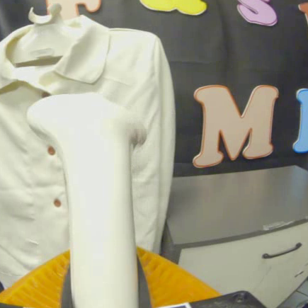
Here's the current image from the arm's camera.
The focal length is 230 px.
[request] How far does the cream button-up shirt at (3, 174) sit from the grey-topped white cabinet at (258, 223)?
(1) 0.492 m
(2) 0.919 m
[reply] 1
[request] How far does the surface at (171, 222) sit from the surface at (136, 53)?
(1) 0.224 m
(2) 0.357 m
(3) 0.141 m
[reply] 2
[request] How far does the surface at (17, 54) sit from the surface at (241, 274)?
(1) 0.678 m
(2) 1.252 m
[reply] 1
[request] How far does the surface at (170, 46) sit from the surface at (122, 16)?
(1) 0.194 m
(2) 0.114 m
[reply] 1
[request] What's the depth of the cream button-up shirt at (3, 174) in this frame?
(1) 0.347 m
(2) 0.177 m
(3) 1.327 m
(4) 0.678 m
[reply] 1
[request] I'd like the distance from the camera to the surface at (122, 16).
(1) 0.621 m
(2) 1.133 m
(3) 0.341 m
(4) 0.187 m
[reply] 1
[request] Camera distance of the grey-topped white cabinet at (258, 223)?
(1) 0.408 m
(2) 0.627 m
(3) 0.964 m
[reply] 1
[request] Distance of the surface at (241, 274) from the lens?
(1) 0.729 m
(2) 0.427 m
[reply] 2
